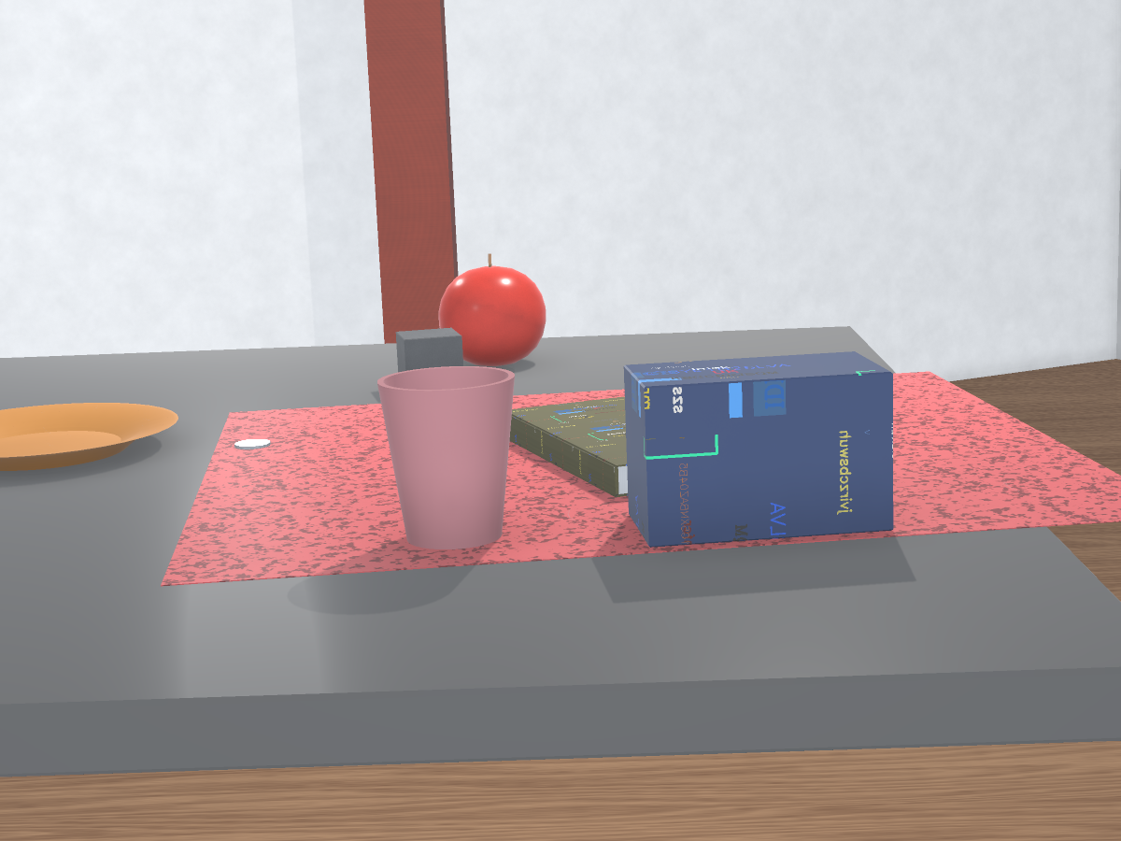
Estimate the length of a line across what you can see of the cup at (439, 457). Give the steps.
Physical size ~ 5.6 cm
Edge pixels: (391, 457), (507, 457)
Apparent size = 507 - 391 = 116 px
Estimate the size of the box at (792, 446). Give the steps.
Physical size ~ 13.0 cm
Edge pixels: (627, 456), (892, 441)
Apparent size = sqrt((892 - 627)**2 + (456 - 441)**2) = 265 px
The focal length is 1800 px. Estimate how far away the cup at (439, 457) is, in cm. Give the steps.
Depth = focal length * physical size / apparent size = 1800 * 5.6 / 116 = 86.9 cm
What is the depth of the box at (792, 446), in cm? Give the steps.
Depth = focal length * physical size / apparent size = 1800 * 13.0 / 265 = 88.3 cm
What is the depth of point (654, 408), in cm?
85.1
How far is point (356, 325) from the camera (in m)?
3.866
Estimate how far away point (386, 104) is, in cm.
307.2
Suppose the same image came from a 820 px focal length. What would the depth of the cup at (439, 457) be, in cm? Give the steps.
Depth = focal length * physical size / apparent size = 820 * 5.6 / 116 = 39.6 cm
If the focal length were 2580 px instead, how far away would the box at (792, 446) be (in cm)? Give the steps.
Depth = focal length * physical size / apparent size = 2580 * 13.0 / 265 = 126.6 cm
